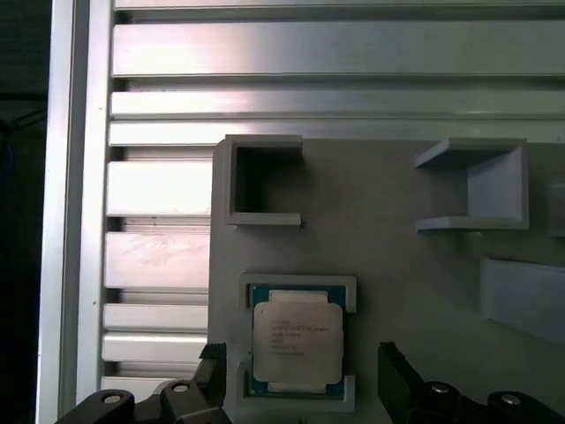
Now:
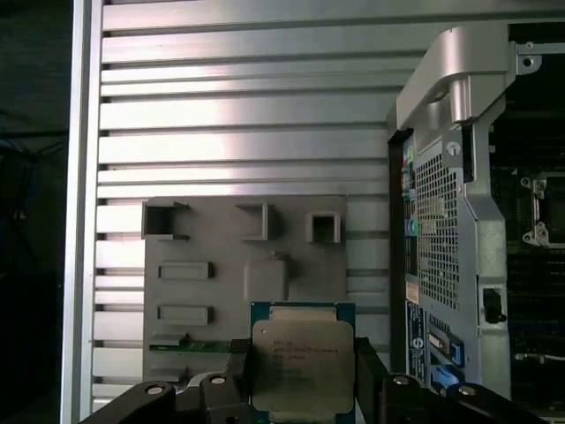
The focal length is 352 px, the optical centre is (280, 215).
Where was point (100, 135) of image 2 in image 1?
[113, 22]
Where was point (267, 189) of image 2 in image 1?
[458, 131]
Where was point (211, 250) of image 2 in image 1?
[351, 253]
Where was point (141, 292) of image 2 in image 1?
[200, 337]
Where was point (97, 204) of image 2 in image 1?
[108, 158]
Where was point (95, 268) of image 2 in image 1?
[104, 286]
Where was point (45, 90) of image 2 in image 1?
[22, 48]
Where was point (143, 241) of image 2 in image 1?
[203, 233]
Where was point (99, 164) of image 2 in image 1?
[112, 79]
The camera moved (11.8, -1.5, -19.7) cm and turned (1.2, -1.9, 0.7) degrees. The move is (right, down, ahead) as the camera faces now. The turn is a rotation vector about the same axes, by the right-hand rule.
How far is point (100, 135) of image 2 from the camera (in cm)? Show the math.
Same point in image 1: (113, 22)
Lens distortion: small
Without the rotation = (113, 22) rotated by (-1.2, 1.9, -0.7) degrees = (127, 36)
Disparity in y = 36 - 135 = -99 px
Pixels from centre = 36 - 215 = -179 px
Depth = (focal length * move down - pixels from centre * move ahead) / disparity = (352 * (-1.5) - (-179) * (-19.7)) / (-99) = (-528 - 3526.3) / (-99) = -4054.3 / (-99) = 41.0 cm
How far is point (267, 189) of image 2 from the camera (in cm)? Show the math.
Same point in image 1: (458, 131)
Lens distortion: small
Without the rotation = (458, 131) rotated by (-1.2, 1.9, -0.7) degrees = (471, 135)
Disparity in x = 471 - 267 = 204 px
Pixels from centre = 471 - 280 = 191 px
Depth = (focal length * move right - pixels from centre * move ahead) / disparity = (352 * 11.8 - 191 * (-19.7)) / 204 = (4153.6 - (-3762.7)) / 204 = 7916.3 / 204 = 38.8 cm
